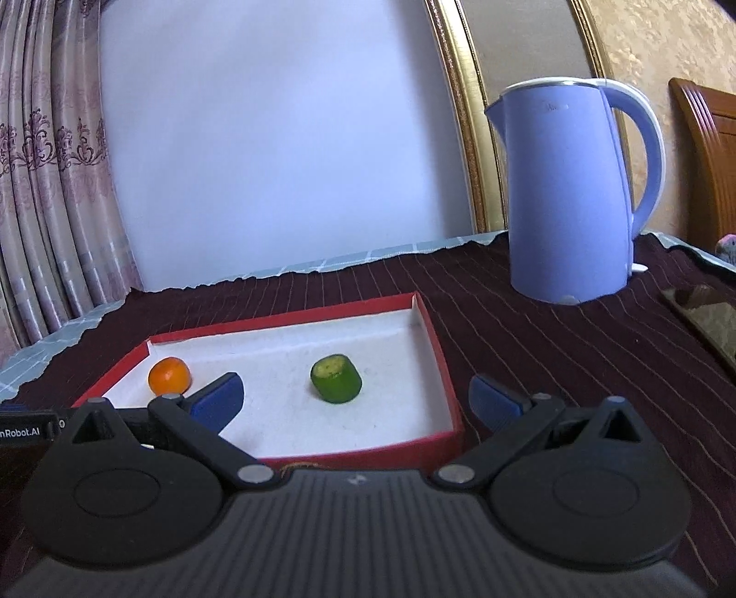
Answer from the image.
From the camera's view, which of right or left makes the statement 'the green fruit at (336, 378) lies to the ___ of the blue kettle' untrue? Answer: right
Looking through the back of a transparency of this image, is the blue kettle on the right or left of the green fruit at (336, 378)? Answer: left
A puck slides from the dark ribbed cloth at (622, 343) horizontally toward the left border of the image. Will it go over the image's central vertical line? Answer: yes
